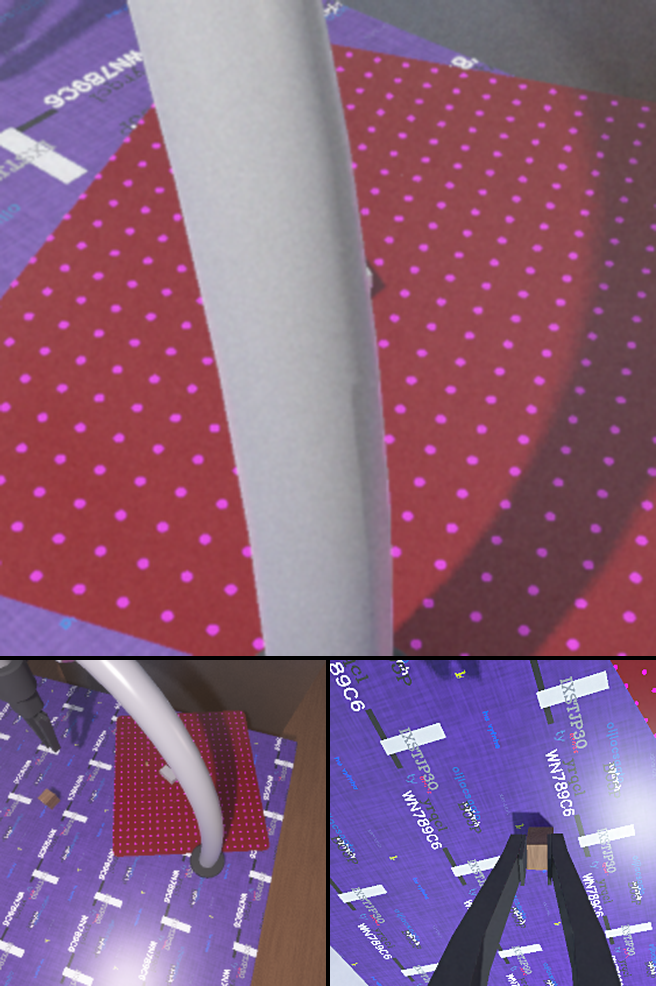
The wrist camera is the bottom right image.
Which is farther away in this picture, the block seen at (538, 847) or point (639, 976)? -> point (639, 976)
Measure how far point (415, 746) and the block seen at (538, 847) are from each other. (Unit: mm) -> approx. 177mm
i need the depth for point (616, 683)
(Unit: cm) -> approx. 26.7cm
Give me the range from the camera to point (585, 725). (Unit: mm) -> approx. 293mm
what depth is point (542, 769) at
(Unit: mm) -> approx. 328mm
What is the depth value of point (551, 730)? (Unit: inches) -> approx. 12.0in
